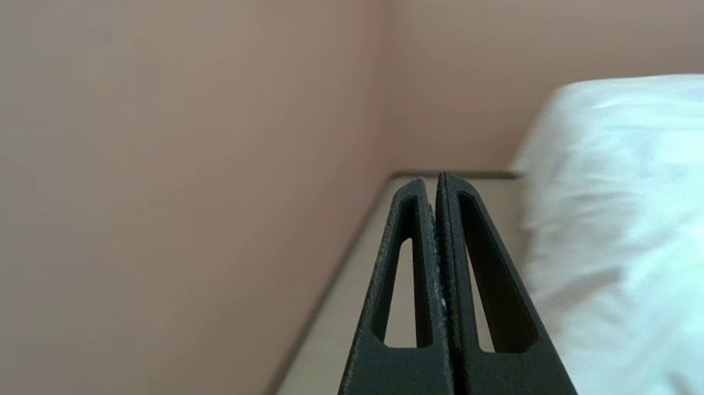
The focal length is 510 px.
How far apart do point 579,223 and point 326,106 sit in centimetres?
98.8

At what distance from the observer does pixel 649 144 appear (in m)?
0.94

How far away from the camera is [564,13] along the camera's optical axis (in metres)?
2.37

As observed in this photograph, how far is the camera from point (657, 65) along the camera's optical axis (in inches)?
93.37

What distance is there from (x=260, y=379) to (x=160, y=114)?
0.66 meters

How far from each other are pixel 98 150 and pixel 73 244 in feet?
0.42

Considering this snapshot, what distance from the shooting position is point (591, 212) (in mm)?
820

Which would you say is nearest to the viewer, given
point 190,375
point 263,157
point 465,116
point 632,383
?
point 632,383

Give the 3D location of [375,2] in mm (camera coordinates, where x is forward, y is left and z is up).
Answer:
(2288, -112, 863)

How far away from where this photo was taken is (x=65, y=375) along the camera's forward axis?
2.091ft

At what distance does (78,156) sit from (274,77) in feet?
2.13

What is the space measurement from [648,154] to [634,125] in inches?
8.76

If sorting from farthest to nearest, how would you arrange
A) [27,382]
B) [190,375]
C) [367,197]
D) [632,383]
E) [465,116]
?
1. [465,116]
2. [367,197]
3. [190,375]
4. [27,382]
5. [632,383]

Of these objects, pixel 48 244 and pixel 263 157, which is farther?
pixel 263 157

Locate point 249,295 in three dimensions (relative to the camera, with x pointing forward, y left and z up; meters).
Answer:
(1.121, 0.218, -0.215)

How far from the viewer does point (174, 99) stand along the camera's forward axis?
85.0 cm

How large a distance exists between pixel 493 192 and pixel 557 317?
1.84 m

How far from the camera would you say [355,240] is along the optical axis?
2.03 metres

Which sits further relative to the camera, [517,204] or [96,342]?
[517,204]

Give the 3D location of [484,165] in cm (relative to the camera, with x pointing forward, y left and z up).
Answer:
(274.2, -72.9, 17.2)

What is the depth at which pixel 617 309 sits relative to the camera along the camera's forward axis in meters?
0.55

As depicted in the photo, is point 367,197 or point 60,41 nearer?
point 60,41

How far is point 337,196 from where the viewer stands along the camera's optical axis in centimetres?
177.2
